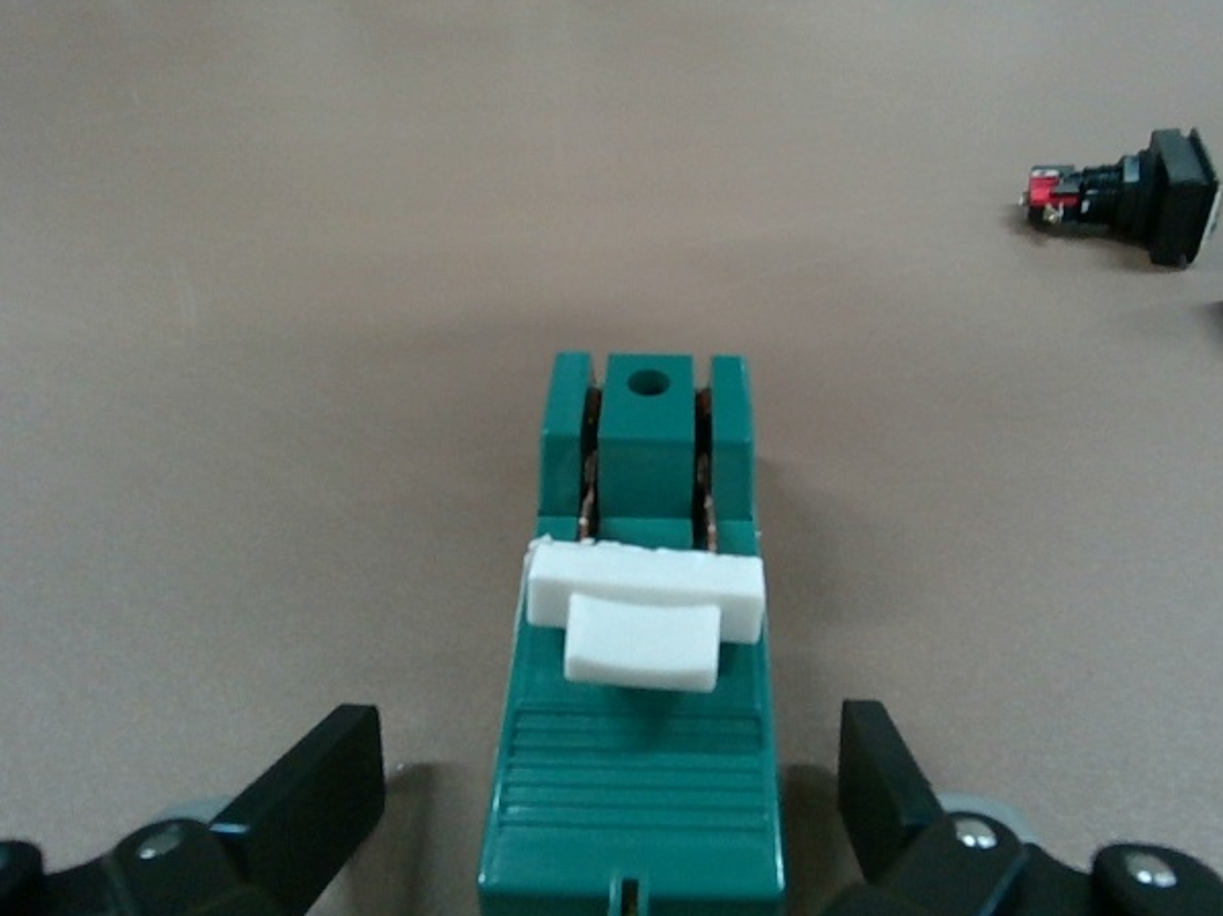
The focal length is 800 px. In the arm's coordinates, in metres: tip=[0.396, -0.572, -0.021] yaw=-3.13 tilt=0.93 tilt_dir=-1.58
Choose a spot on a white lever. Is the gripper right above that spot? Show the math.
White lever: pixel (645, 612)
Where the gripper would land: (611, 747)
Gap right in the picture ≈ 0.007 m
Gap up in the picture ≈ -0.008 m, after correcting for the viewing angle (in raw pixels, the point is above the landing spot)
Picture right, in the arm's axes = (cos(yaw), sin(yaw)) = (cos(-3.13), sin(-3.13)) = (-1.000, -0.012)
Picture up, in the arm's axes = (-sin(yaw), cos(yaw)) = (0.012, -1.000)
Move = gap right * picture right + gap up * picture up = 0.007 * (-1.000, -0.012) + (-0.008) * (0.012, -1.000) = (-0.007, 0.008) m
Goal = tip + move = (0.396, -0.572) + (-0.007, 0.008) = (0.389, -0.564) m
Distance to move = sqrt((-0.007)^2 + 0.008^2) = 0.011 m
Lined up (within 0.02 m)? 0.011 < 0.02, so yes
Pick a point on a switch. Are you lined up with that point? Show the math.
Switch: pixel (643, 757)
Where the gripper would land: (611, 747)
Gap right in the picture ≈ 0.007 m
Gap up in the picture ≈ -0.025 m
Picture right, in the arm's axes = (cos(yaw), sin(yaw)) = (cos(-3.13), sin(-3.13)) = (-1.000, -0.012)
Picture up, in the arm's axes = (-sin(yaw), cos(yaw)) = (0.012, -1.000)
Move = gap right * picture right + gap up * picture up = 0.007 * (-1.000, -0.012) + (-0.025) * (0.012, -1.000) = (-0.007, 0.025) m
Goal = tip + move = (0.396, -0.572) + (-0.007, 0.025) = (0.389, -0.547) m
Distance to move = sqrt((-0.007)^2 + 0.025^2) = 0.026 m
Lined up (within 0.02 m)? 0.026 >= 0.02, so no
